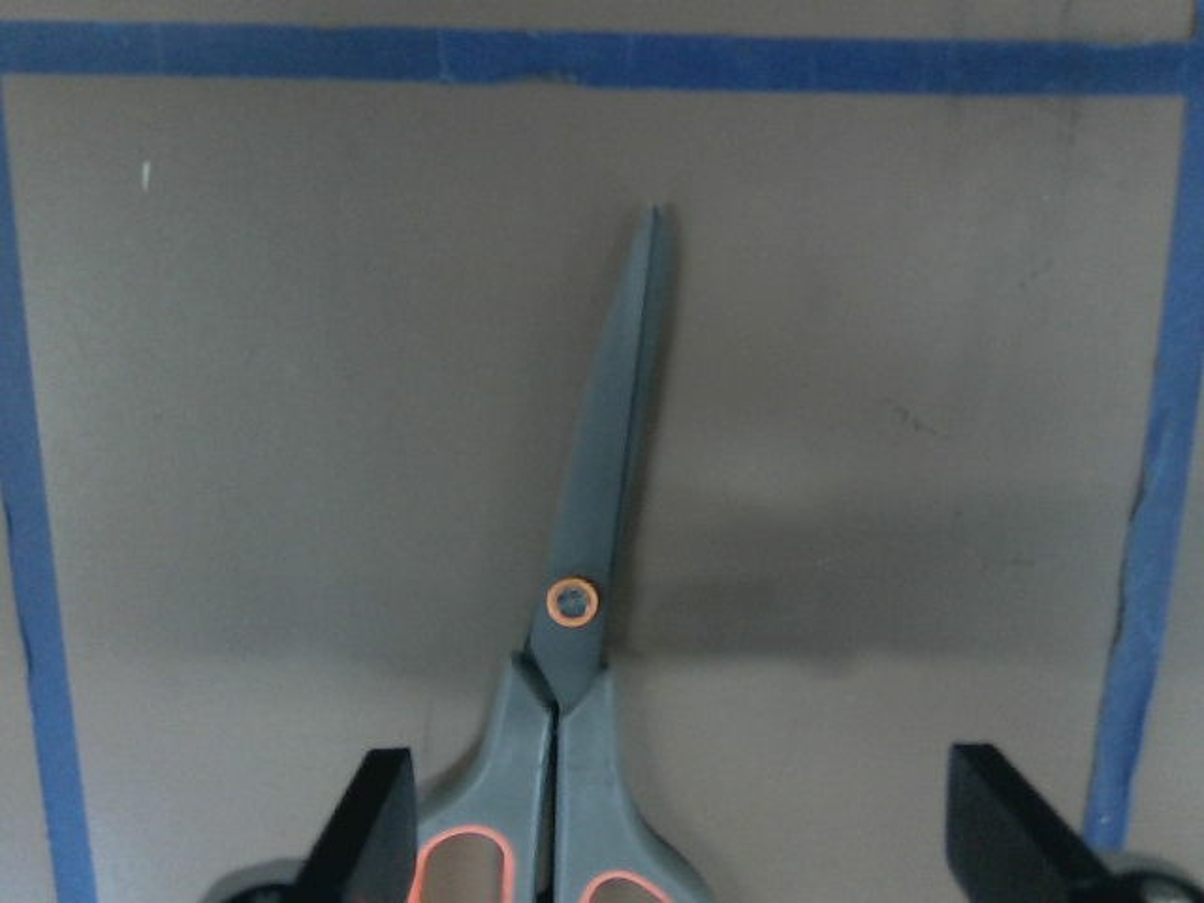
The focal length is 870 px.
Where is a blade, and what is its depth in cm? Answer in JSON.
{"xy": [567, 653], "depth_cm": 18.6}
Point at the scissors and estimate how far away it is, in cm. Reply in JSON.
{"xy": [540, 785], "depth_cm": 19.0}
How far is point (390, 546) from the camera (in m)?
0.189
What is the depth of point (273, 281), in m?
0.177
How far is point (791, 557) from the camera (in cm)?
18.7
